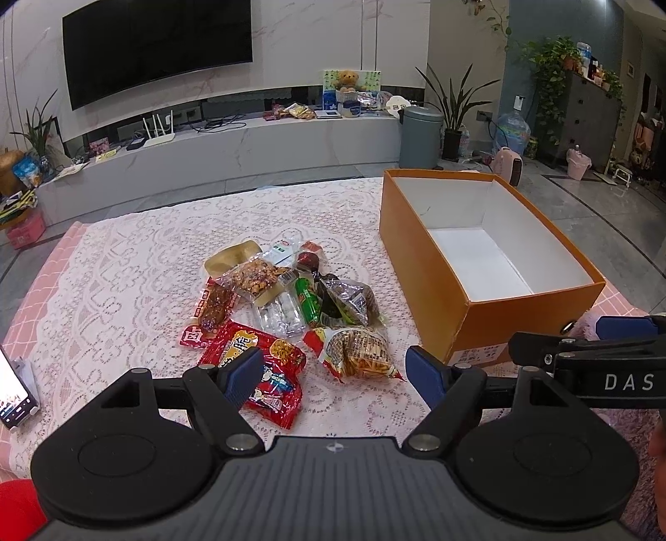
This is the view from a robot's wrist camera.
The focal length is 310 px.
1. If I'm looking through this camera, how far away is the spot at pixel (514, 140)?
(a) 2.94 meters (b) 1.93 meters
b
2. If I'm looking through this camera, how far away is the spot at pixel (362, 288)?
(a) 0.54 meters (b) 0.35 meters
b
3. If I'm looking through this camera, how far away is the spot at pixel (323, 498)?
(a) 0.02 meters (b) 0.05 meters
b
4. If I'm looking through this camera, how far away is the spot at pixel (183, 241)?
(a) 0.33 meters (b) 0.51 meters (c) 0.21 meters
b
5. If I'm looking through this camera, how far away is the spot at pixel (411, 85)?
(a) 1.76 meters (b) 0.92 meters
a
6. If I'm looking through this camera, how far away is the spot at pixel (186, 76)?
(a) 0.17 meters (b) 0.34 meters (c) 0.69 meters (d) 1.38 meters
d
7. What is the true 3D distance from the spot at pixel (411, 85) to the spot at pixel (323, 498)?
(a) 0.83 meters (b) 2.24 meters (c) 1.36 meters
b
